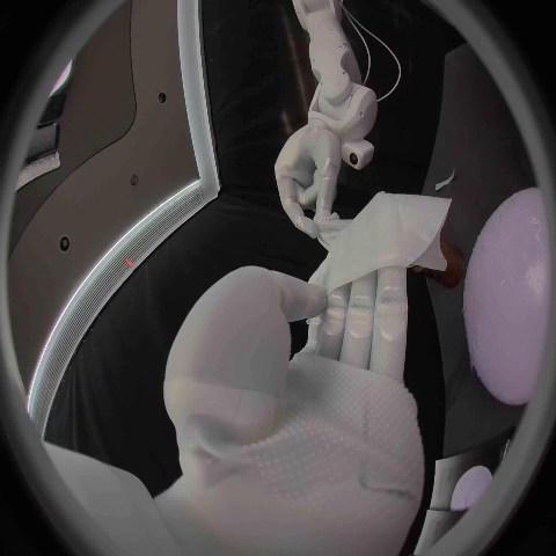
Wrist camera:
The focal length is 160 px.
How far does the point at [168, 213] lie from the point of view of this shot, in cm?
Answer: About 109.8 centimetres.
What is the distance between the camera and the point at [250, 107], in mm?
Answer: The camera is 942 millimetres from the point at [250, 107].
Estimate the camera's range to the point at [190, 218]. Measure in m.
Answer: Approximately 1.270 metres.
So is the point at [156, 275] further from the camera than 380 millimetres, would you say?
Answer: yes
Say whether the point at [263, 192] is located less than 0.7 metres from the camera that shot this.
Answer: no
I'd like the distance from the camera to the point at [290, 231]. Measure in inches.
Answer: It's 40.5 inches away.
